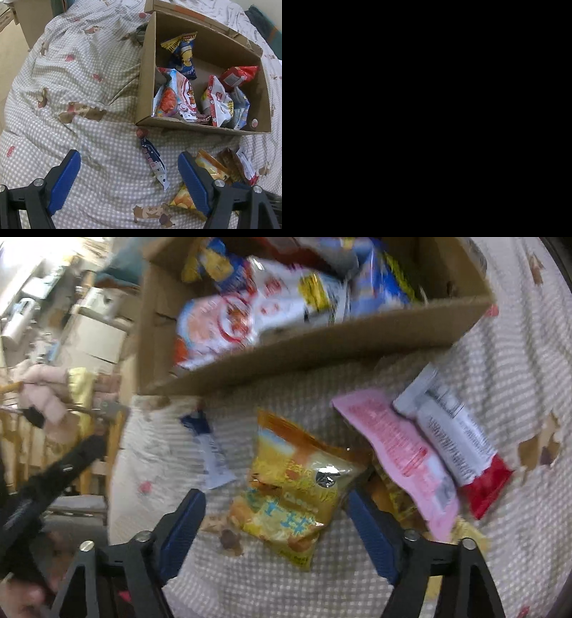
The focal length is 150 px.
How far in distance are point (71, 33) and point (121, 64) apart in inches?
7.32

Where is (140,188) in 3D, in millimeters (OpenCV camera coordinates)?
(0, 111, 202)

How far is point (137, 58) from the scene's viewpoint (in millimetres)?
307

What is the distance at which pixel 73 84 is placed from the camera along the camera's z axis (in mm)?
261

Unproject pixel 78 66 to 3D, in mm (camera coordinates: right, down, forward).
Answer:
(-129, -102, 280)

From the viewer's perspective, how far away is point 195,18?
1.151ft

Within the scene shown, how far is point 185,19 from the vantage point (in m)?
0.210

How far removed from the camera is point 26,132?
194 millimetres

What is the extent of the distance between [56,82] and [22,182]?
20.2cm

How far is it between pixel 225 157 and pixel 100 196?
9.37 inches

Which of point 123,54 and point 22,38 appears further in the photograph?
point 22,38

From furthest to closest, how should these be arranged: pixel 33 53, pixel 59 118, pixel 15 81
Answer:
pixel 33 53, pixel 15 81, pixel 59 118

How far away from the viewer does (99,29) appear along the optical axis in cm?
34.6

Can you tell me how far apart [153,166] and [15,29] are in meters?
1.883

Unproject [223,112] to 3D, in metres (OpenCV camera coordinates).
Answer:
(0.142, -0.004, 0.224)

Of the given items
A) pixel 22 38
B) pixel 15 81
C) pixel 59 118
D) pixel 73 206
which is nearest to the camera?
pixel 73 206

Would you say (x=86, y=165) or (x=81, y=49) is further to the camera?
(x=81, y=49)

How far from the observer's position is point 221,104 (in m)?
0.237

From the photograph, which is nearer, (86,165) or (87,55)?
(86,165)

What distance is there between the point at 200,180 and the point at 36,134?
241 millimetres

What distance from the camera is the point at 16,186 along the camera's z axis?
12.8 cm

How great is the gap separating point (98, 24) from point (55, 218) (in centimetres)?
45.7

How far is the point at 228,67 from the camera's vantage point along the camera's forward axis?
326 millimetres
